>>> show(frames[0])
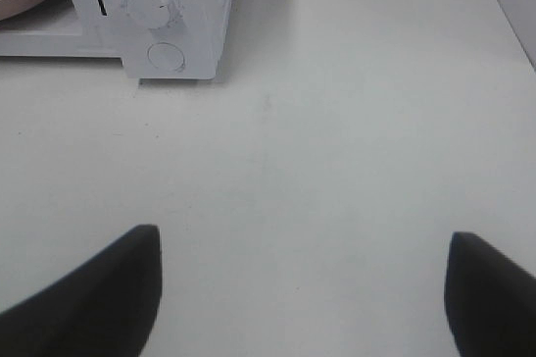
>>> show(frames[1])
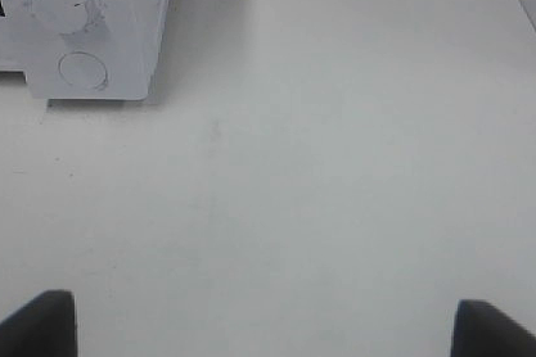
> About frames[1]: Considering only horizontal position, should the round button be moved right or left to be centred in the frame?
right
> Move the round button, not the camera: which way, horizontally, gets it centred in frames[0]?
right
